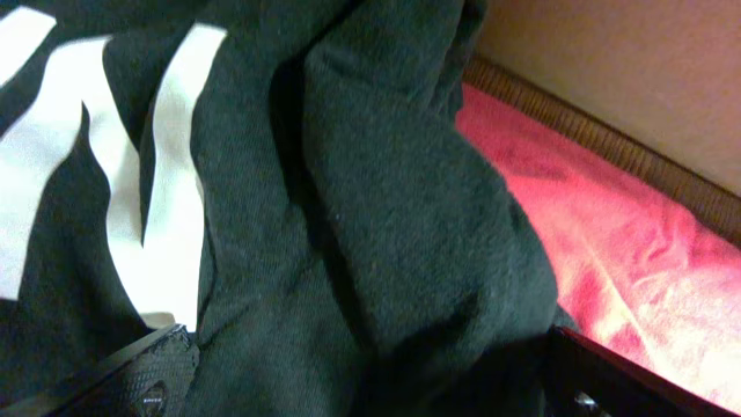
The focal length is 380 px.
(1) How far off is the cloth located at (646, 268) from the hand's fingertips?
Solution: 5.1 in
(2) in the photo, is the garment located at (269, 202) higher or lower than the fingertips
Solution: higher
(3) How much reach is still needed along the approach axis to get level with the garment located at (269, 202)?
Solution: 0.6 in
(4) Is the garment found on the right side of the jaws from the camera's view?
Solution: nope
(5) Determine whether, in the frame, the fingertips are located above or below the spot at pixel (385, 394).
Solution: above
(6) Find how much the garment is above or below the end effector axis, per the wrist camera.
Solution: 1.3 in up
